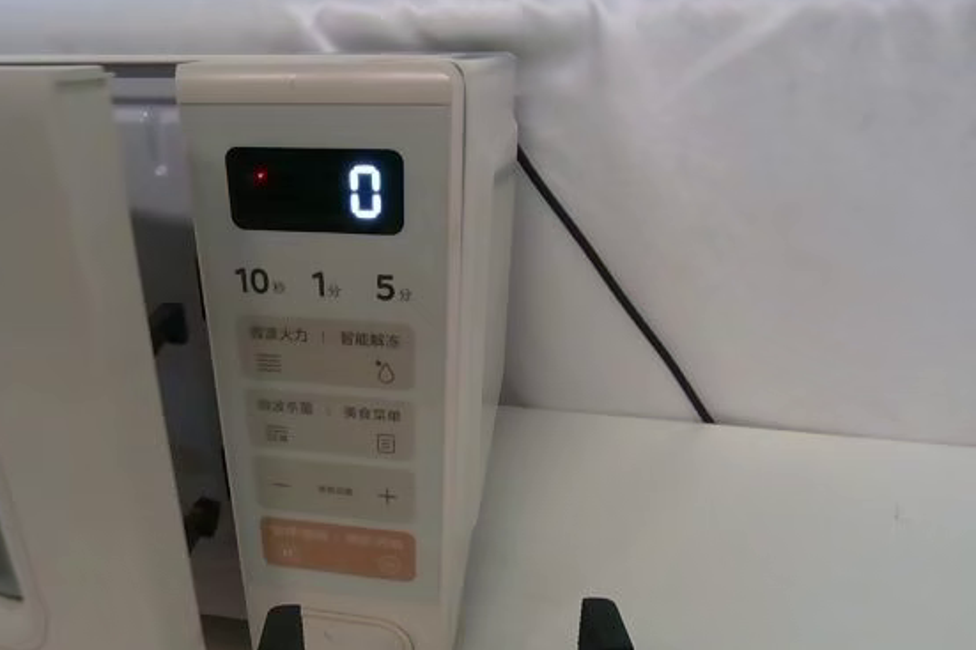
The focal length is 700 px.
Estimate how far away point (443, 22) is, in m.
0.434
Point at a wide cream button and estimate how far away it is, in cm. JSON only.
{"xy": [344, 643], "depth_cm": 28.0}
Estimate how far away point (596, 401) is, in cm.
54.1
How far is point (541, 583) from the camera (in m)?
0.373
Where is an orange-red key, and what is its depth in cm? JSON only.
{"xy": [339, 549], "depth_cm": 25.8}
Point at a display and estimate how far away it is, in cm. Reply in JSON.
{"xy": [312, 190], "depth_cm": 20.0}
